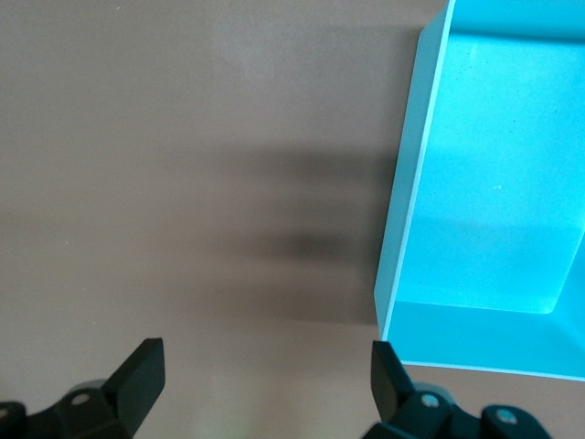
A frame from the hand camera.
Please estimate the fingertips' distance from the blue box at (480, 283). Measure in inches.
13.6 inches
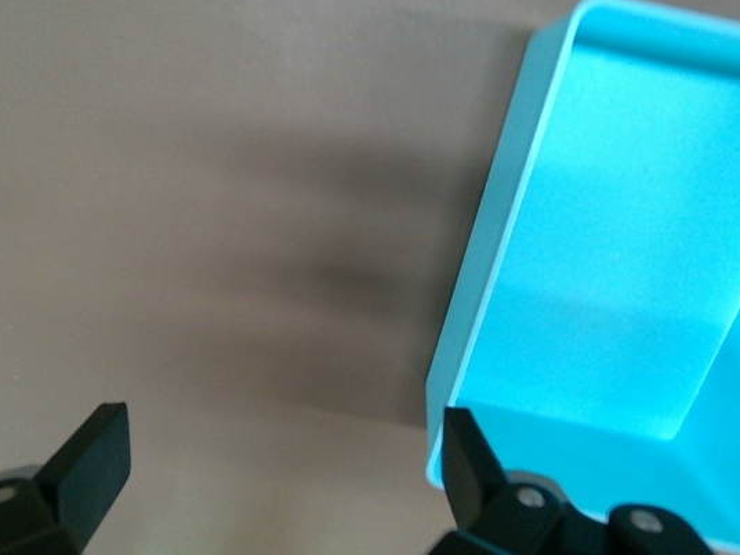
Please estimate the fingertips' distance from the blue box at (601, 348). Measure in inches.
14.3 inches
